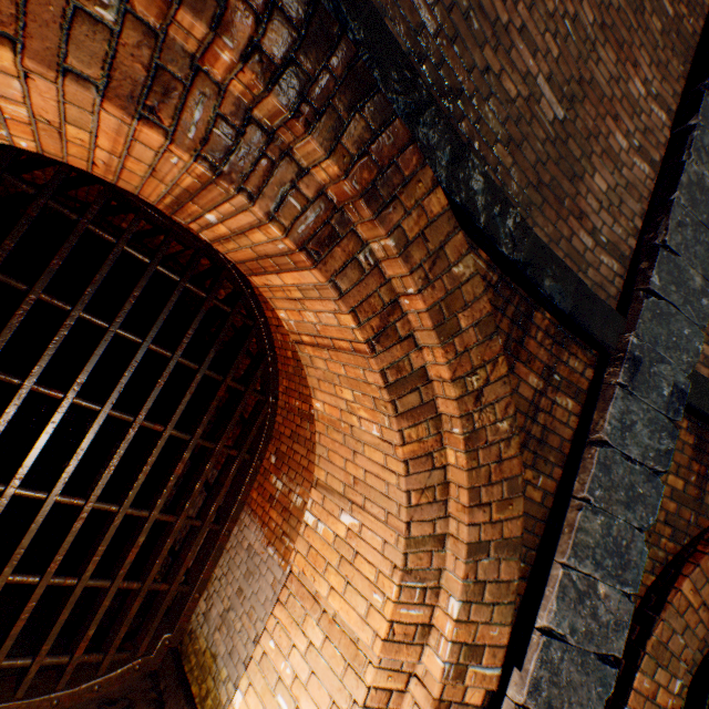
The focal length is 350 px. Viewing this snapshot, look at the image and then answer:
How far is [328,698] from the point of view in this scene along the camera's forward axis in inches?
74.8

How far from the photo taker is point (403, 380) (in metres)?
1.81

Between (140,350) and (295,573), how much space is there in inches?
97.6

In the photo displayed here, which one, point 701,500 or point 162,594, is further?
point 162,594

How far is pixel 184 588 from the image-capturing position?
405cm

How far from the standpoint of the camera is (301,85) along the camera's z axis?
1.21 m

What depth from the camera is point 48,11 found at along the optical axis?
89cm

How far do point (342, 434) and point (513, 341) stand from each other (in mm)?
1203

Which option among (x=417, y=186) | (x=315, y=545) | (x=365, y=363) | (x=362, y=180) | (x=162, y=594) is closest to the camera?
(x=362, y=180)

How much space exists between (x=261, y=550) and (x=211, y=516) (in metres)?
0.78

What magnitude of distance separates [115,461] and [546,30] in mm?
4811

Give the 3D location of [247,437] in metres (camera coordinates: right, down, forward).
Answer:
(-1.29, 0.99, 4.27)

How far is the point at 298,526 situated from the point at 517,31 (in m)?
4.16

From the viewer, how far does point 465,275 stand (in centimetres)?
178

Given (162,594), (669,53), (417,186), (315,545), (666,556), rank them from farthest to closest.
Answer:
(162,594) → (669,53) → (666,556) → (315,545) → (417,186)

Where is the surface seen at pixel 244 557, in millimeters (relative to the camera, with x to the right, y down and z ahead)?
(-1203, 2219, 3869)

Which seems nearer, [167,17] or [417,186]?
[167,17]

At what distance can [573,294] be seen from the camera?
228 centimetres

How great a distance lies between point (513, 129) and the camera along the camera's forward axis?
212 centimetres

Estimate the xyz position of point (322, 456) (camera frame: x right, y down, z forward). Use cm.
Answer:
(-22, 70, 243)

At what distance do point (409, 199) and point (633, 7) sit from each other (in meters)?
3.03

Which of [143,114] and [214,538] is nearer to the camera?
[143,114]

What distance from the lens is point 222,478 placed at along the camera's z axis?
13.9ft
